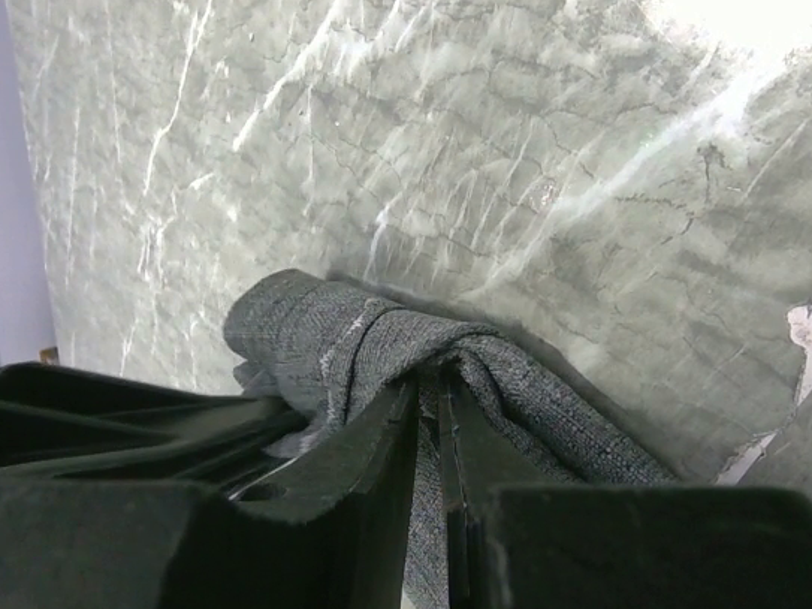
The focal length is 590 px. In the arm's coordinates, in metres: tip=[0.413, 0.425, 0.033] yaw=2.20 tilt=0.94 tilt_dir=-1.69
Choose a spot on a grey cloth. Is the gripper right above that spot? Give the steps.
Grey cloth: at (322, 343)
Going straight down, the gripper lands at: (427, 386)
Offset right in the picture ≈ -0.026 m
Offset up in the picture ≈ 0.009 m
Picture right, in the arm's axes = (cos(yaw), sin(yaw)) = (cos(2.20), sin(2.20)) = (-0.589, 0.808)
Picture up, in the arm's axes = (-sin(yaw), cos(yaw)) = (-0.808, -0.589)
Move = offset right · picture right + offset up · picture up = -0.026 · (-0.589, 0.808) + 0.009 · (-0.808, -0.589) = (0.008, -0.026) m
New position = tip + move = (0.413, 0.425) + (0.008, -0.026) = (0.421, 0.399) m
Distance to move = √(0.008² + (-0.026)²) = 0.027 m
Lined up (within 0.02 m)? 0.027 ≥ 0.02, so no
